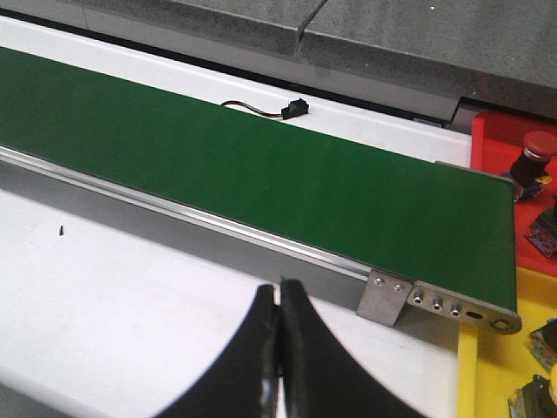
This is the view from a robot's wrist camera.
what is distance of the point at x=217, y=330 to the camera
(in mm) 369
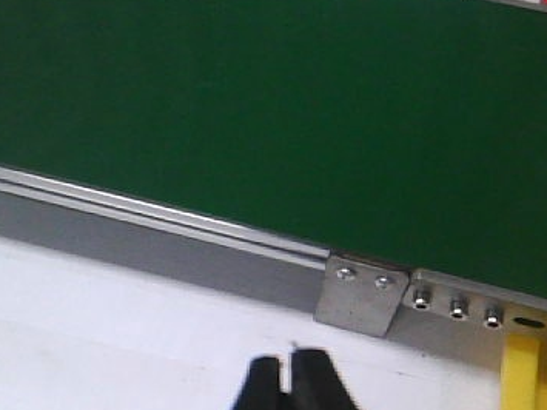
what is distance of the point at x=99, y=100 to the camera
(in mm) 324
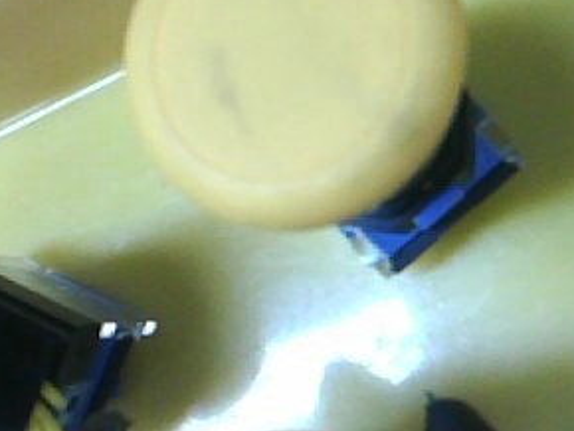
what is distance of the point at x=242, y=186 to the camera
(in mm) 104
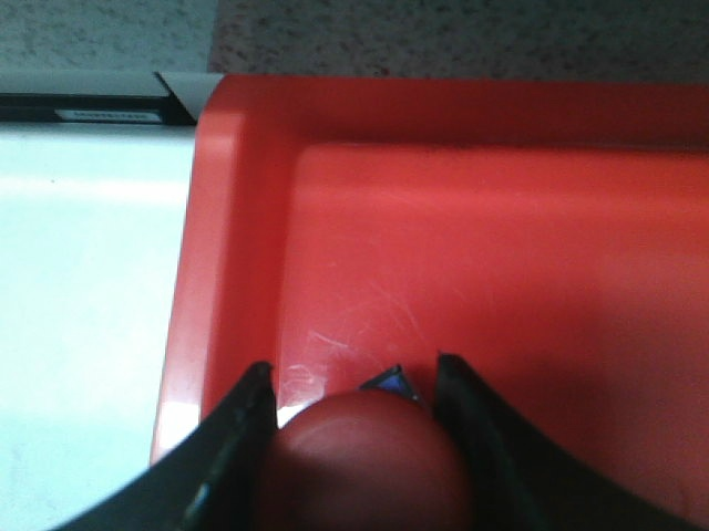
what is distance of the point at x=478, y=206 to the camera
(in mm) 175
